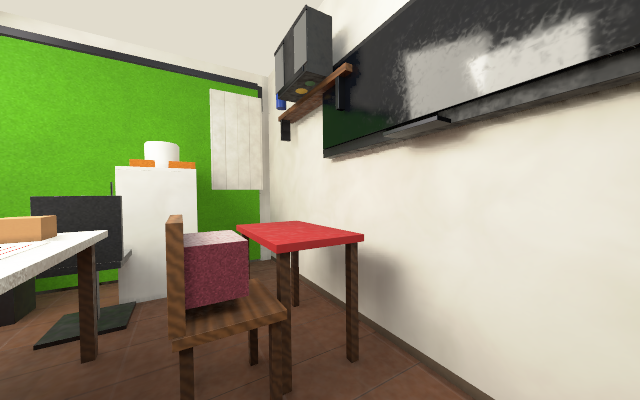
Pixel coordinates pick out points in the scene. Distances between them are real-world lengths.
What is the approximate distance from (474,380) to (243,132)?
3.176 metres

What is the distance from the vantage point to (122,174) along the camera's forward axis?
199.8 centimetres

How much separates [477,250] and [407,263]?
0.397m

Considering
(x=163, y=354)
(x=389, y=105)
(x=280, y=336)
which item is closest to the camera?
(x=280, y=336)

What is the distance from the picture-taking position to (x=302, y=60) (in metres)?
1.655

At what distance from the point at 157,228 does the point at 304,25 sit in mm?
2040

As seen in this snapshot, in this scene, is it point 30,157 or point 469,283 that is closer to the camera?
point 469,283

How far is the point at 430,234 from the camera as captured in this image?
1.223 m

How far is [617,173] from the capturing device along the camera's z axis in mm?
696

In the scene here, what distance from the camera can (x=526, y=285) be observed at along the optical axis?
0.886 m

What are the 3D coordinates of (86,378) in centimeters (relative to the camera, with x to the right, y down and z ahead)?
(-118.5, 90.6, 120.5)

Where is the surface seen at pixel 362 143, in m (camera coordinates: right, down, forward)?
(0.276, -0.367, 1.541)

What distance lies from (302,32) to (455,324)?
197.7cm

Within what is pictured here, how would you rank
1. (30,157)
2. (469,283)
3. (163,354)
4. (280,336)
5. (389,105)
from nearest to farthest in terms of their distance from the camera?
(280,336) < (469,283) < (389,105) < (163,354) < (30,157)

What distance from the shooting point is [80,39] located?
7.837ft

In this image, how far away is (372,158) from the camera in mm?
1578

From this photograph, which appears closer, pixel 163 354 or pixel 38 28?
pixel 163 354

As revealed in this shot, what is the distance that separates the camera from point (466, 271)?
1.072m

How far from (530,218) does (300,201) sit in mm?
1936

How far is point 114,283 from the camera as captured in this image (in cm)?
253.7

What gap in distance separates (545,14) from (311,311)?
1.996m

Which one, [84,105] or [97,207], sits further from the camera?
[84,105]

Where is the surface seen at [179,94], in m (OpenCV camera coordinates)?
(-1.636, -1.229, 2.766)
